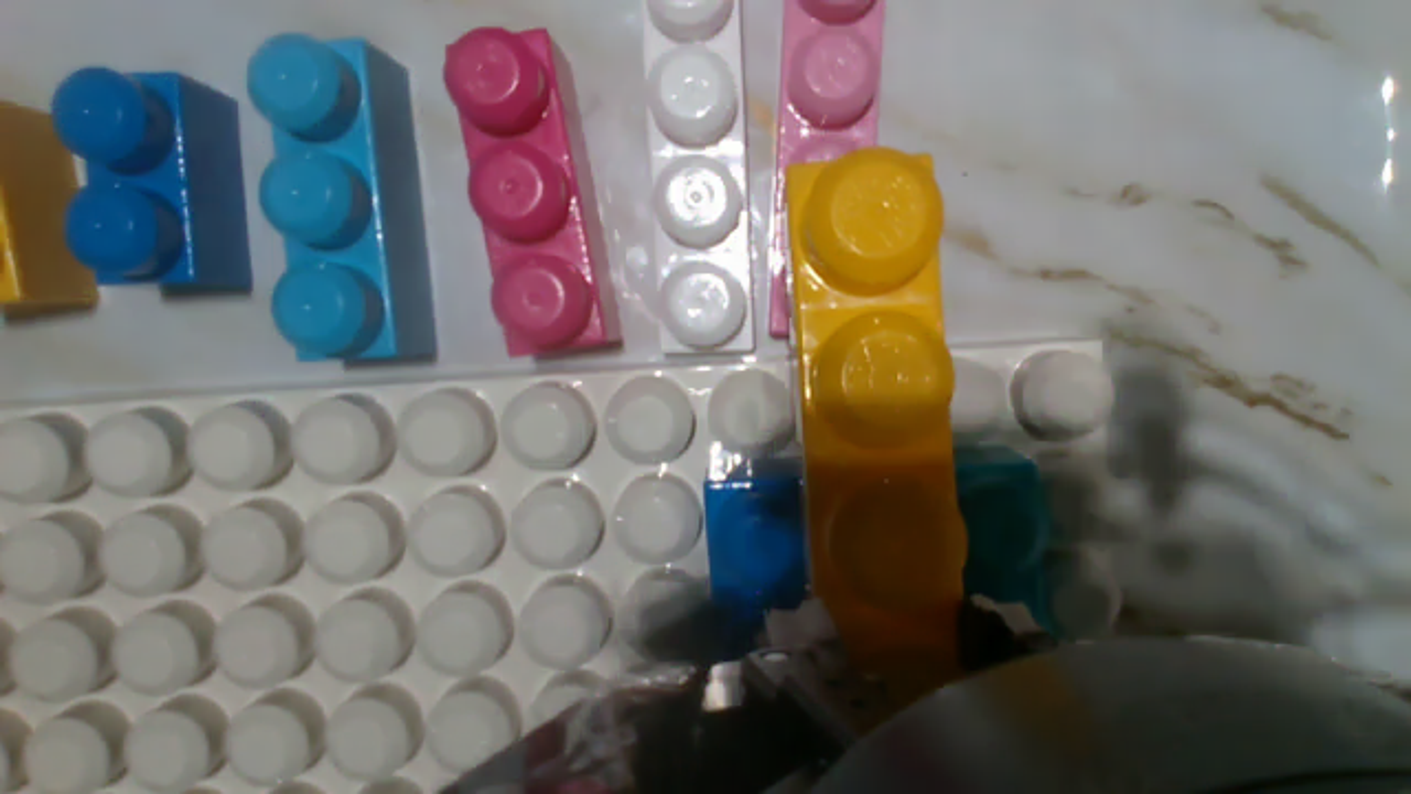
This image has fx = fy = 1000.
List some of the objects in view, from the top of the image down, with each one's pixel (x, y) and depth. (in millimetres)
1. light pink toy brick: [830, 78]; 297 mm
2. blue toy brick: [342, 190]; 283 mm
3. light pink toy brick: [532, 195]; 281 mm
4. blue toy brick: [162, 201]; 296 mm
5. white studded baseplate: [702, 265]; 305 mm
6. blue toy brick: [1004, 506]; 276 mm
7. blue toy brick: [755, 528]; 278 mm
8. white studded baseplate: [435, 572]; 308 mm

